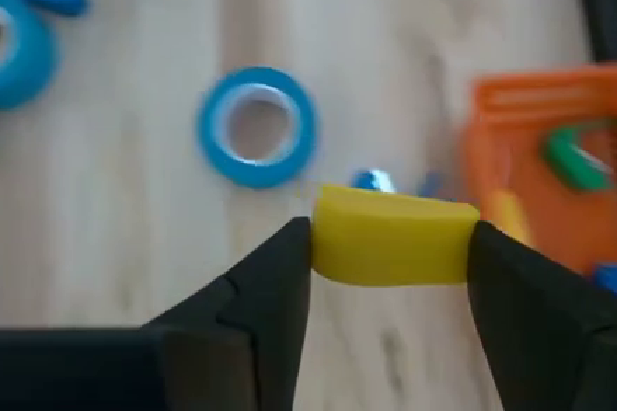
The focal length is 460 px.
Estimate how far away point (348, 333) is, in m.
0.243
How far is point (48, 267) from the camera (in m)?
0.236
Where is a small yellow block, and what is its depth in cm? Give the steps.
Location: (390, 240)
Opposite edges: (314, 230), (468, 252)
Size in the image = √((468 - 314)² + (252 - 230)²) = 156 px
True size ≈ 3.4 cm
Depth = focal length × true size / size in the image = 460 × 3.4 / 156 = 10.0 cm
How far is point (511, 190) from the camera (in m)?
0.260
